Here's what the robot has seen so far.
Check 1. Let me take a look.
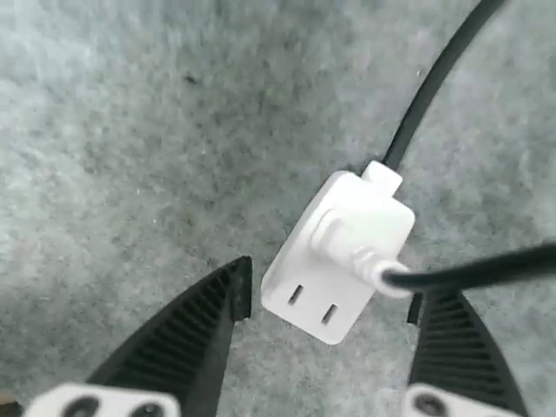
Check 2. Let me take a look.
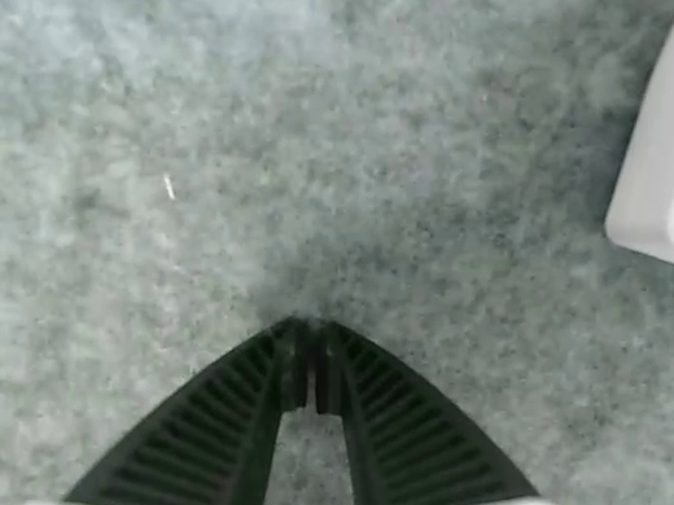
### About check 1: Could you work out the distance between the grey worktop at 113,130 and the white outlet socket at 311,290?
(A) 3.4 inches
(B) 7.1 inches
(A) 3.4 inches

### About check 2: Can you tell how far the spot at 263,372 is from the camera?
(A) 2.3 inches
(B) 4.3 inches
(B) 4.3 inches

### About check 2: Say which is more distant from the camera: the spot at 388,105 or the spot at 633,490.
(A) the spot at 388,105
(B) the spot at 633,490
(B) the spot at 633,490

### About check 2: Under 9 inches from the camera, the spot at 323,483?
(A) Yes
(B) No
(A) Yes

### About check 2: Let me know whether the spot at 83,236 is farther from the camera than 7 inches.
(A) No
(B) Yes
(A) No

